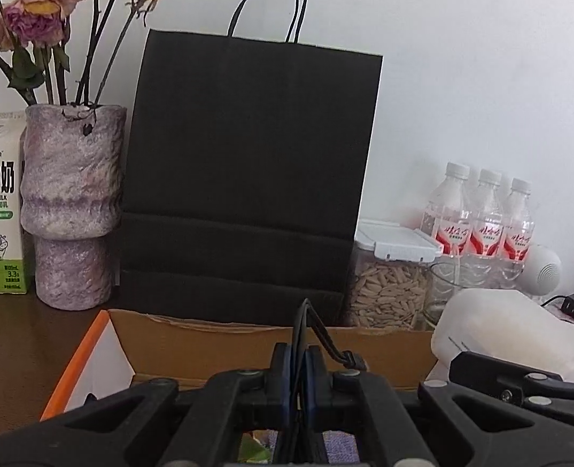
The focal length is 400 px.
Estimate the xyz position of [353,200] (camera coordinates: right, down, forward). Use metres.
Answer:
(0.069, -0.035, 0.416)

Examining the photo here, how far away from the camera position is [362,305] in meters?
0.46

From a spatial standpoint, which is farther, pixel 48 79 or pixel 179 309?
pixel 179 309

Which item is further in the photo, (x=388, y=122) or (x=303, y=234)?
(x=388, y=122)

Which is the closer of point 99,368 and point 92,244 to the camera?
point 99,368

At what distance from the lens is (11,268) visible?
0.42 m

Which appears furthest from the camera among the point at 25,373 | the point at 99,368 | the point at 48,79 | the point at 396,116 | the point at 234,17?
the point at 396,116

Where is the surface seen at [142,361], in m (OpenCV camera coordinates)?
(-0.129, 0.112, 0.326)

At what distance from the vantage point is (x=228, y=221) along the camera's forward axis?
1.384 ft

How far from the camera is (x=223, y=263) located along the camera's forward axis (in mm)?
432

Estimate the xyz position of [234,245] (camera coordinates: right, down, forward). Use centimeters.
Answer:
(-5.7, 1.3, 42.8)

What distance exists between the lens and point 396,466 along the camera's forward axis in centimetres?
5.6

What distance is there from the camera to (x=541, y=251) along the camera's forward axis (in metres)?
0.54

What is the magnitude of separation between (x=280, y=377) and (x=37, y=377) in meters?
0.32

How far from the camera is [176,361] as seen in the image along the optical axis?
330 millimetres

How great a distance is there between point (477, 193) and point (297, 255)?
28.7cm

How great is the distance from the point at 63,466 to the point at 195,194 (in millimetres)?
374

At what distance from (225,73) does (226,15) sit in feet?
0.45

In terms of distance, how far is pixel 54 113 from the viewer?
0.35 m

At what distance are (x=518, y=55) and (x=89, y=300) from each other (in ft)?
2.29

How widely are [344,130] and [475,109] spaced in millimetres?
260

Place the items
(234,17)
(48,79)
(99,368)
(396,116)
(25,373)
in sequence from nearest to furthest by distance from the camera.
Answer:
(99,368), (25,373), (48,79), (234,17), (396,116)

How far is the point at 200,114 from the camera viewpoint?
39.4 centimetres
